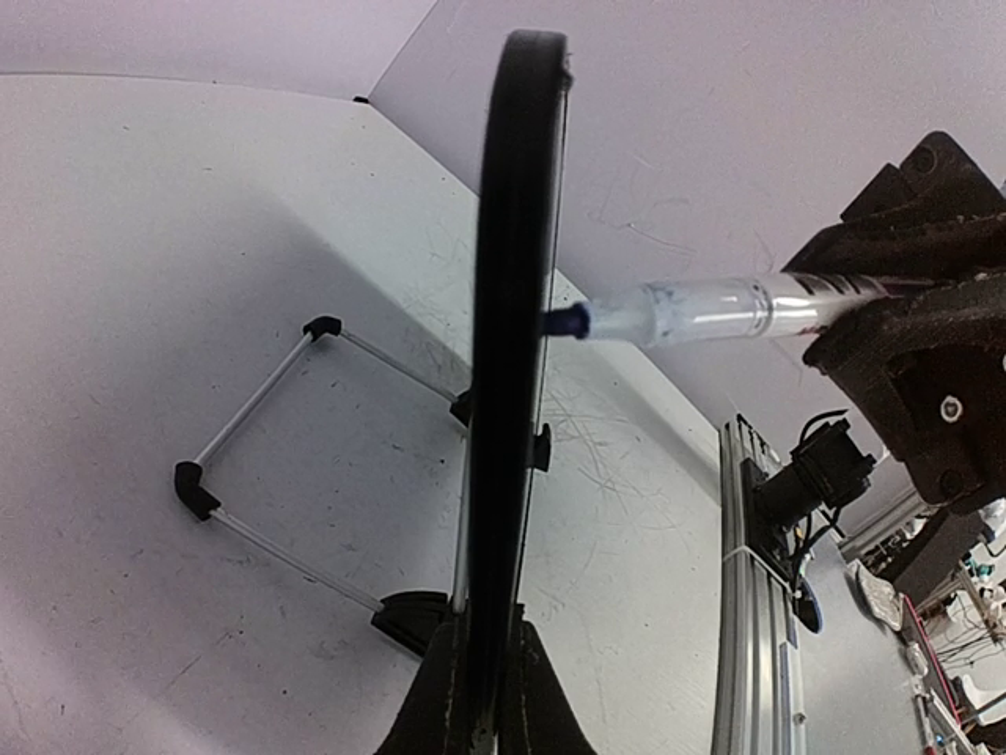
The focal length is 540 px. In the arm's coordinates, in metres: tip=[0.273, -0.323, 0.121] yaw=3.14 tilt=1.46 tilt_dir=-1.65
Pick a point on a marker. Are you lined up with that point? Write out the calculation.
Marker: at (692, 309)
Where the gripper would land if lowered straight down: (288, 746)
Offset right in the image ≈ -0.015 m (as if seen from straight overhead; perspective puts the point's pixel right of the landing spot)
Offset up in the image ≈ 0.013 m
Image right, in the arm's axes = (cos(yaw), sin(yaw)) = (cos(3.14), sin(3.14)) = (-1.000, 0.002)
Image up, in the arm's axes = (-sin(yaw), cos(yaw)) = (-0.002, -1.000)
Move = offset right · image right + offset up · image up = -0.015 · (-1.000, 0.002) + 0.013 · (-0.002, -1.000) = (0.015, -0.013) m
Goal = tip + move = (0.273, -0.323) + (0.015, -0.013) = (0.288, -0.336) m
Distance to move = √(0.015² + (-0.013)²) = 0.01985 m
Lined up (within 0.02 m)? 0.01985 < 0.02, so yes
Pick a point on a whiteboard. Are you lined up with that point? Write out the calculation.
Whiteboard: at (511, 315)
Where the gripper would land if lowered straight down: (288, 746)
Offset right in the image ≈ -0.041 m (as if seen from straight overhead; perspective puts the point's pixel right of the landing spot)
Offset up in the image ≈ -0.008 m (as if seen from straight overhead; perspective puts the point's pixel above the landing spot)
Image right, in the arm's axes = (cos(yaw), sin(yaw)) = (cos(3.14), sin(3.14)) = (-1.000, 0.002)
Image up, in the arm's axes = (-sin(yaw), cos(yaw)) = (-0.002, -1.000)
Move = offset right · image right + offset up · image up = -0.041 · (-1.000, 0.002) + (-0.008) · (-0.002, -1.000) = (0.041, 0.008) m
Goal = tip + move = (0.273, -0.323) + (0.041, 0.008) = (0.314, -0.315) m
Distance to move = √(0.041² + 0.008²) = 0.042 m
Lined up (within 0.02 m)? 0.042 ≥ 0.02, so no
